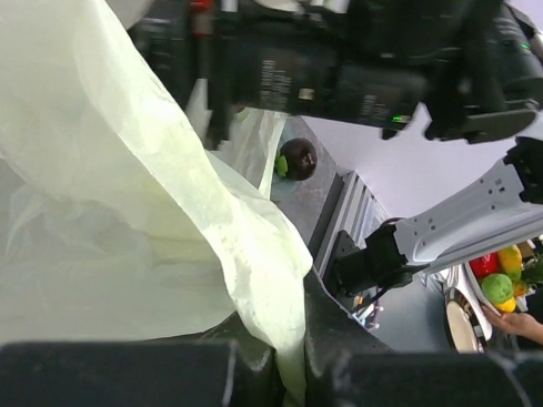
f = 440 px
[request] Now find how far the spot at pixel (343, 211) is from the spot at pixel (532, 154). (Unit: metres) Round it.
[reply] 0.41 m
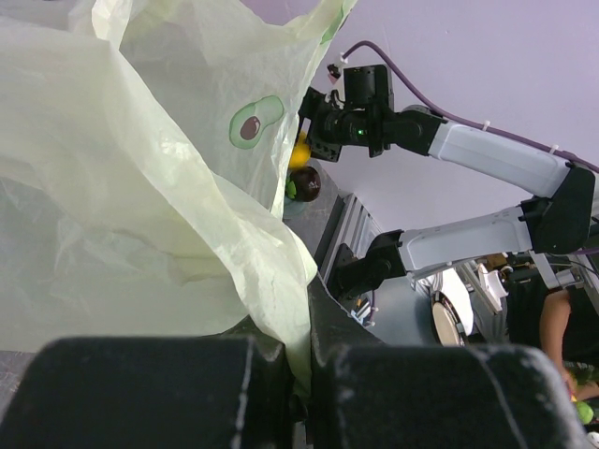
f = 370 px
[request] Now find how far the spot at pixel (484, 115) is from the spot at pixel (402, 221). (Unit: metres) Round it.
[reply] 0.33 m
